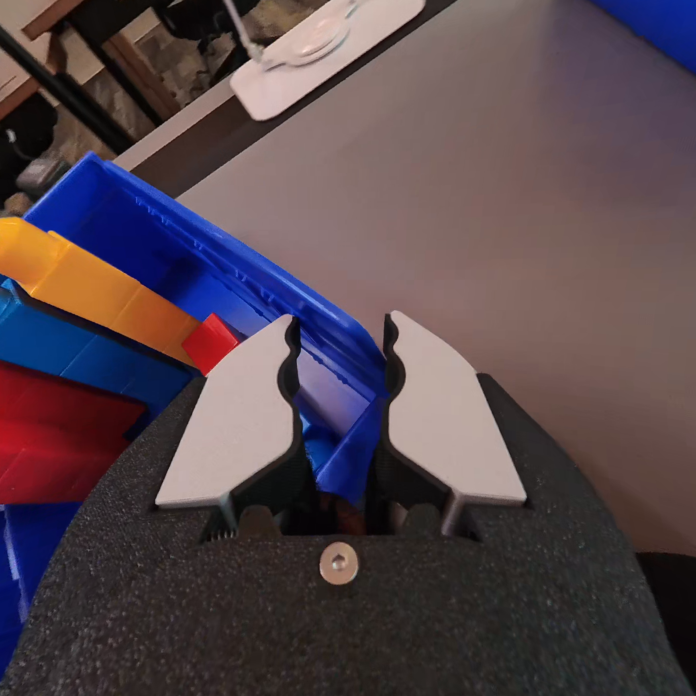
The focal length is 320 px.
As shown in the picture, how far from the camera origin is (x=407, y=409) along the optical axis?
0.272ft

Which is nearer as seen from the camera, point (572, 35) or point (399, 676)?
point (399, 676)

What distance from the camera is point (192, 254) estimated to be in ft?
0.941

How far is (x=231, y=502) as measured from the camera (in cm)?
6.3

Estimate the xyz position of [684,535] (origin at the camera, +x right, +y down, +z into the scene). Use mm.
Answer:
(134, 75, 136)

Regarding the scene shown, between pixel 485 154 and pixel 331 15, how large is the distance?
1.122 feet

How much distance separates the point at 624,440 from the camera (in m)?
0.153

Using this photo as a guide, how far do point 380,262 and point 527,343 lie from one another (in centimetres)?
11.0

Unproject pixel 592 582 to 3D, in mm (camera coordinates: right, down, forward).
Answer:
(38, 36, 53)

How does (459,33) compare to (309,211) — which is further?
(459,33)

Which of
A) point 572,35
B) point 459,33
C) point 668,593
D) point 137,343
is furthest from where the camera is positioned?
point 459,33

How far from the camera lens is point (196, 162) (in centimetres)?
38.0

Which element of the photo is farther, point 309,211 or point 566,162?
point 309,211

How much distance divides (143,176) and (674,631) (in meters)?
0.582

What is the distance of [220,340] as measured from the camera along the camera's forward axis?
204 millimetres

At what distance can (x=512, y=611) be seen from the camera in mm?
46

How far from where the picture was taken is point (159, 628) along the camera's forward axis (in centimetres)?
4.4

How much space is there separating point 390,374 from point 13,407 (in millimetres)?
217

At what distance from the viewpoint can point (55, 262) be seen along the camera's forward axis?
0.487 ft

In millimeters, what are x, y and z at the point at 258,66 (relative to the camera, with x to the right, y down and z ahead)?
(-119, -373, 411)

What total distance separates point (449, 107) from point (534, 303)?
19.9cm

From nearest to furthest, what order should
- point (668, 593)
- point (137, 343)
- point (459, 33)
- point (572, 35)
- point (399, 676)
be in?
point (399, 676), point (668, 593), point (137, 343), point (572, 35), point (459, 33)

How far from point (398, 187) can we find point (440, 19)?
0.745ft
